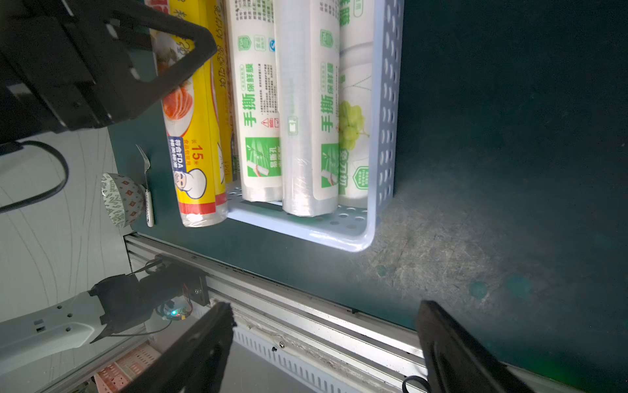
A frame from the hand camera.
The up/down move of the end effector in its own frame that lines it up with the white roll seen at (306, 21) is 4.6 inches up.
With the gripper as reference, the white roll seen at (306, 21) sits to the left.
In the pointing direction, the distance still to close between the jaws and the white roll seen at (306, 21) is 4.4 inches.
